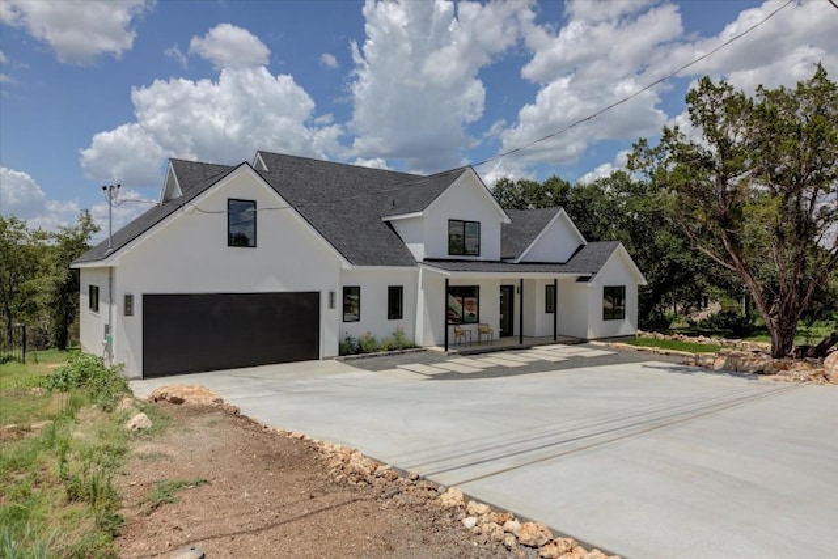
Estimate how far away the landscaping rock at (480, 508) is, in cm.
519.9
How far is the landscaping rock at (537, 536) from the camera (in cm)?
471.1
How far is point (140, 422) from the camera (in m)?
7.719
